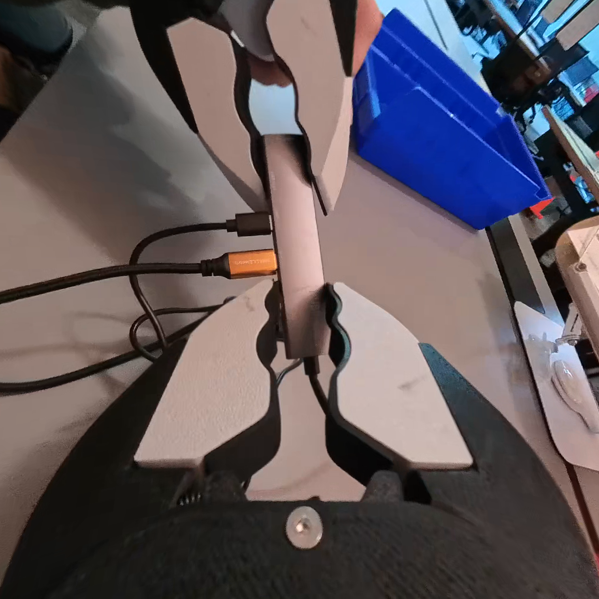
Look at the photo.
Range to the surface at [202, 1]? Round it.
The surface at [202, 1] sits about 0.13 m away.
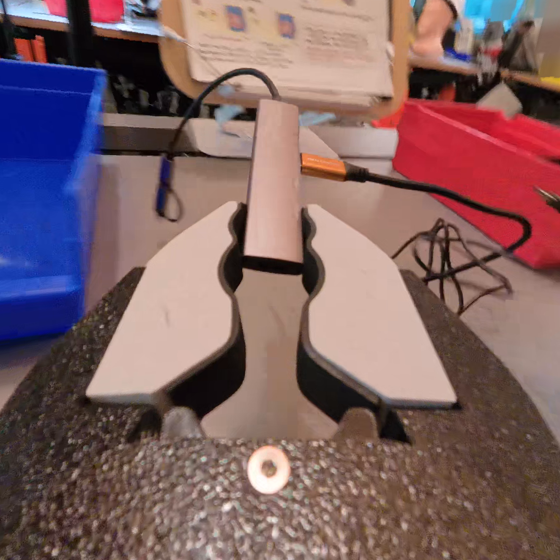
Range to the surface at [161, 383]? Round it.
The surface at [161, 383] sits about 0.07 m away.
